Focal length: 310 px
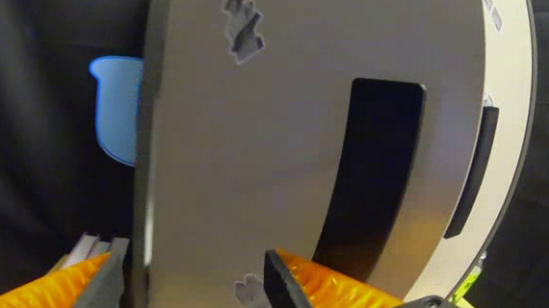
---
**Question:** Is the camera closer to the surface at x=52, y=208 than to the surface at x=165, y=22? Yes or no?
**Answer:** no

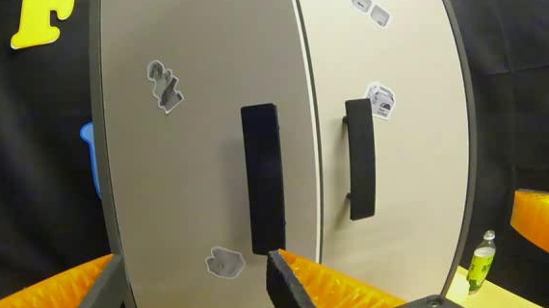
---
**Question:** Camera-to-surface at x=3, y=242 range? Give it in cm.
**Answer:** 66

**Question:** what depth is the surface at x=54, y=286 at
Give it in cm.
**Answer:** 9

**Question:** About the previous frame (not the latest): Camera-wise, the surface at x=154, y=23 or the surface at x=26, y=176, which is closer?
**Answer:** surface at x=154, y=23

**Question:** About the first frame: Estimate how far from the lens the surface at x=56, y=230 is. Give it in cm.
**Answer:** 72

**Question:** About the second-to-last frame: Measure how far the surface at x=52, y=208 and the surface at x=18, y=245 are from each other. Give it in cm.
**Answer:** 22

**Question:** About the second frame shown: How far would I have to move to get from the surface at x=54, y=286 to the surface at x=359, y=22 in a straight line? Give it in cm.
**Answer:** 37

